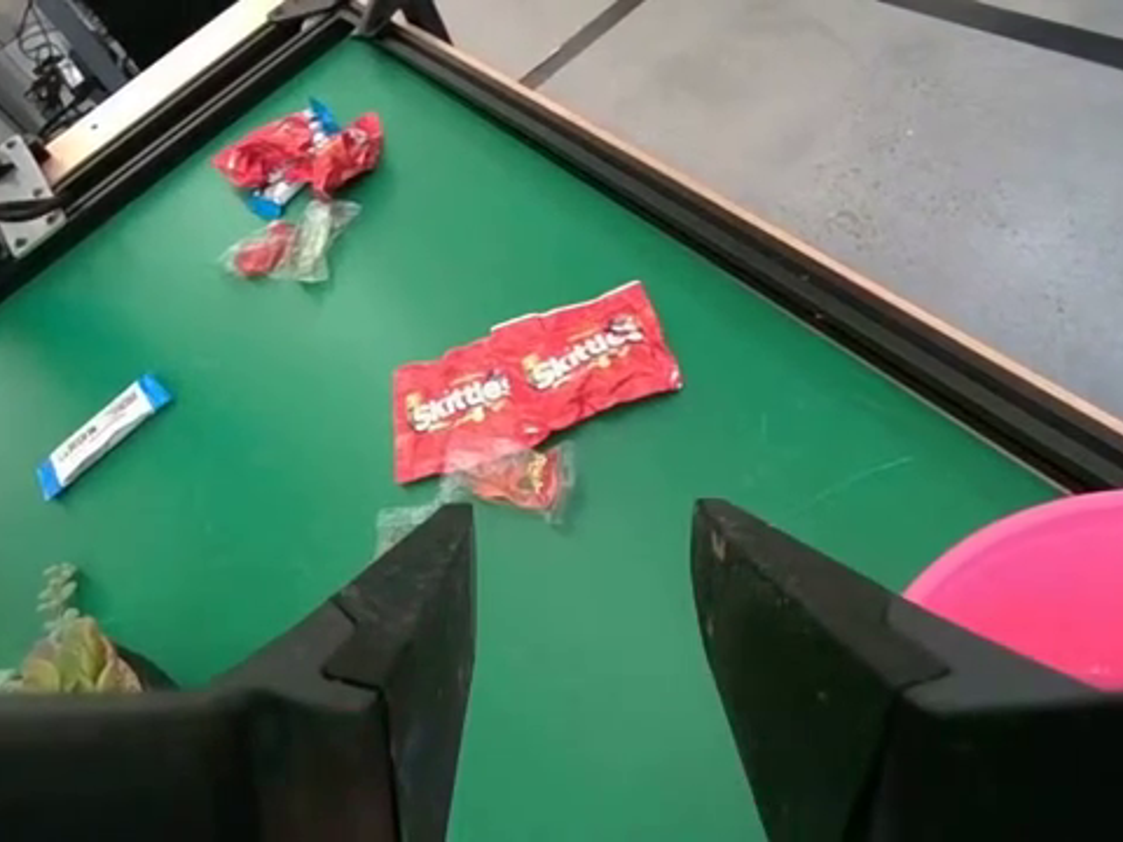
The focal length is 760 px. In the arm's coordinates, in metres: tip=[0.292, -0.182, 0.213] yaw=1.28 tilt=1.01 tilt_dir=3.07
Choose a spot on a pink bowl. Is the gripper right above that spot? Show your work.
Pink bowl: pixel (1105, 581)
Where the gripper would land: (726, 789)
Offset right in the picture ≈ 0.104 m
Offset up in the picture ≈ 0.026 m
Picture right, in the arm's axes = (cos(yaw), sin(yaw)) = (cos(1.28), sin(1.28)) = (0.287, 0.958)
Picture up, in the arm's axes = (-sin(yaw), cos(yaw)) = (-0.958, 0.287)
Move = offset right × picture right + offset up × picture up = 0.104 × (0.287, 0.958) + 0.026 × (-0.958, 0.287) = (0.005, 0.107) m
Target = tip + move = (0.292, -0.182) + (0.005, 0.107) = (0.297, -0.075) m
Distance to move = √(0.005² + 0.107²) = 0.107 m
Lined up (within 0.02 m)? 0.107 ≥ 0.02, so no
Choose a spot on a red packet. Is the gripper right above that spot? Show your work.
Red packet: pixel (590, 349)
Where the gripper would land: (726, 789)
Offset right in the picture ≈ -0.034 m
Offset up in the picture ≈ 0.198 m
Picture right, in the arm's axes = (cos(yaw), sin(yaw)) = (cos(1.28), sin(1.28)) = (0.287, 0.958)
Picture up, in the arm's axes = (-sin(yaw), cos(yaw)) = (-0.958, 0.287)
Move = offset right × picture right + offset up × picture up = -0.034 × (0.287, 0.958) + 0.198 × (-0.958, 0.287) = (-0.199, 0.024) m
Target = tip + move = (0.292, -0.182) + (-0.199, 0.024) = (0.093, -0.158) m
Distance to move = √((-0.199)² + 0.024²) = 0.200 m
Lined up (within 0.02 m)? 0.200 ≥ 0.02, so no
